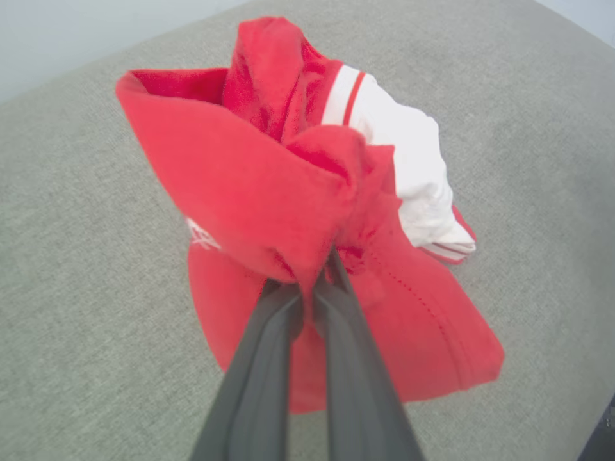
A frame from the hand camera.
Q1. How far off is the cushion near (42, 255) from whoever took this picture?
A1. It's about 200 millimeters away.

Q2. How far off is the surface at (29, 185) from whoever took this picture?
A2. It's about 226 millimeters away.

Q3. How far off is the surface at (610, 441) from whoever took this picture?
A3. It's about 343 millimeters away.

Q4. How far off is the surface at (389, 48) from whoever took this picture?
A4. It's about 302 millimeters away.

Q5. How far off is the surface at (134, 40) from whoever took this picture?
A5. It's about 455 millimeters away.

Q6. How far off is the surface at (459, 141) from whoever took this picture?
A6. It's about 251 millimeters away.

